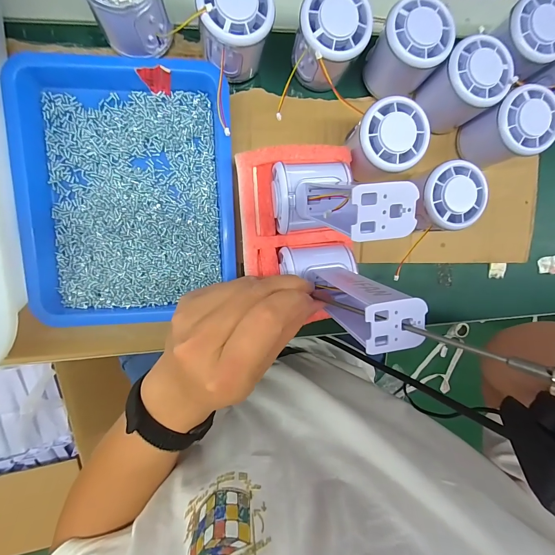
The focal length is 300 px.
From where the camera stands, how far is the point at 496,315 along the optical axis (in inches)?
13.15

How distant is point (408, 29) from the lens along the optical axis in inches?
9.20

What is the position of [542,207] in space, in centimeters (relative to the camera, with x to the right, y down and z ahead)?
(29.5, -7.8, 33.4)

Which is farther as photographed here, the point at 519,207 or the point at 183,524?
the point at 519,207

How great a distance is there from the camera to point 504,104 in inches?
9.78

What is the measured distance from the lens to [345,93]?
0.29m

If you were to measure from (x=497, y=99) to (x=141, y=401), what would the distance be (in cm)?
36.8

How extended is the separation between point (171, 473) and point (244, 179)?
0.27m

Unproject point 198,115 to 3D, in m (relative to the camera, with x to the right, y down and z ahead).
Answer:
(-0.071, -0.146, 0.269)

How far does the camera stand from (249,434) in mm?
283

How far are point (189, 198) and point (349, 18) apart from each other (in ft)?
0.63

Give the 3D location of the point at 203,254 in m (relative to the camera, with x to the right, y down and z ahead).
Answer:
(-0.069, -0.022, 0.280)

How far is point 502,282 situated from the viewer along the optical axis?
1.099 feet

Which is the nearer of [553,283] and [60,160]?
[60,160]

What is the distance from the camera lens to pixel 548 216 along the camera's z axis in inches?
13.13

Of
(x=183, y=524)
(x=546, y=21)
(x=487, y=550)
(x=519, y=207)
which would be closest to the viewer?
(x=487, y=550)

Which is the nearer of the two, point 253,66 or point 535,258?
point 253,66

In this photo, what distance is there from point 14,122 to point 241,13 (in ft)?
0.64

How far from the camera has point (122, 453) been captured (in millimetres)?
256

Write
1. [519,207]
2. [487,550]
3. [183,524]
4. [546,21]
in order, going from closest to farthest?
[487,550], [183,524], [546,21], [519,207]

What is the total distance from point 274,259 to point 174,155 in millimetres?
133

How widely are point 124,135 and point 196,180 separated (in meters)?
0.07

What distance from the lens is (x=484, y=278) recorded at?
33.5 cm
